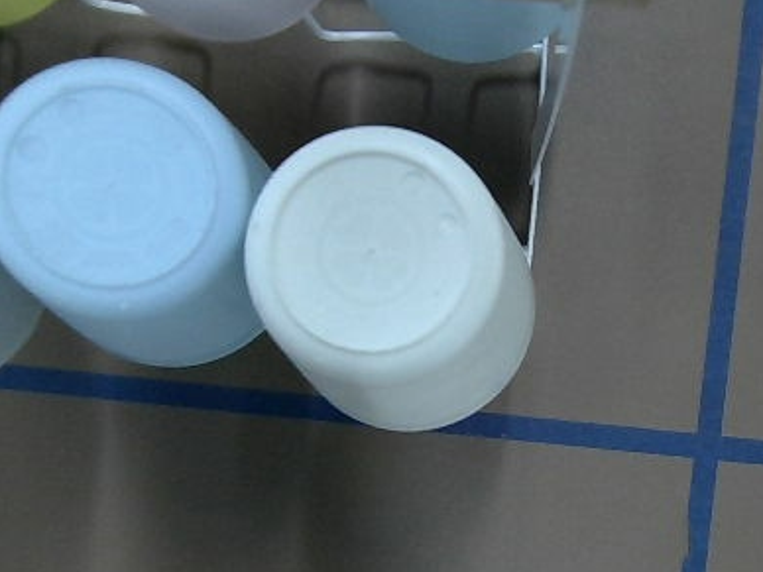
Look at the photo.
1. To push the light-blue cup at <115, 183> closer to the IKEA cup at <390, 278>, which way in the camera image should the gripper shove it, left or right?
right
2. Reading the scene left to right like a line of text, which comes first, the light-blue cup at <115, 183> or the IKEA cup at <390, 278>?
the light-blue cup
